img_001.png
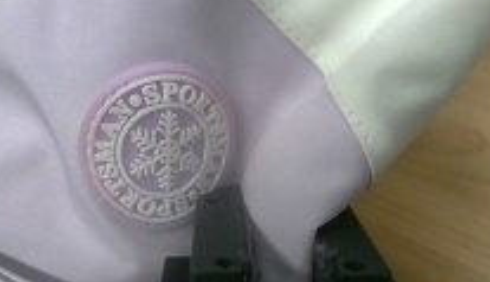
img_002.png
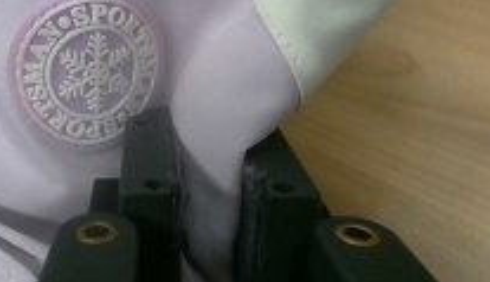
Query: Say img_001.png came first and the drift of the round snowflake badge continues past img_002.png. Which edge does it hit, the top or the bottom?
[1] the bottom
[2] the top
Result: 2
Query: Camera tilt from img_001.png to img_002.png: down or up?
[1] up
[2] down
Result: 2
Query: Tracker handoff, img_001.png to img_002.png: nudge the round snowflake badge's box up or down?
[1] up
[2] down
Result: 1
